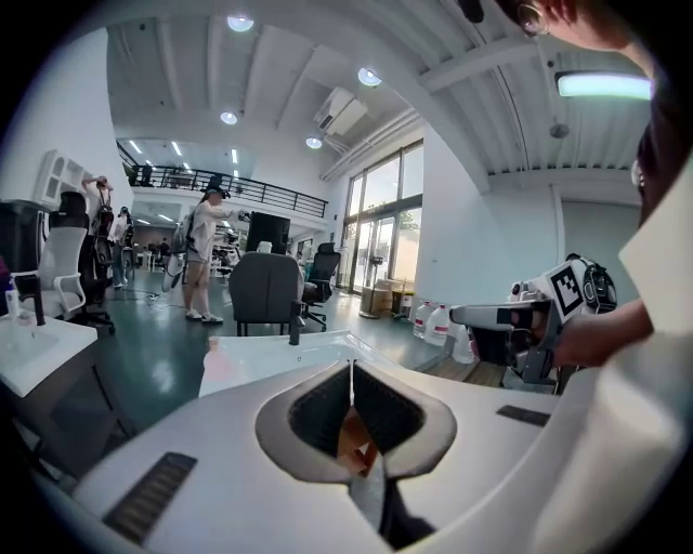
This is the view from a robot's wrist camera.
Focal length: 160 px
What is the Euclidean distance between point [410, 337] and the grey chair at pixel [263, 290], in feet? 6.6 ft
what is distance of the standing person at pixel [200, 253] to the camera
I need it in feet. 4.5 ft
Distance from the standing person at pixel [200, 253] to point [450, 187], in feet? 12.9 ft
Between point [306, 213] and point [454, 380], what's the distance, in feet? 21.5 ft
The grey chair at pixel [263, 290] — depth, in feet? 2.8 ft
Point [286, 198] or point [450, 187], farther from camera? point [286, 198]
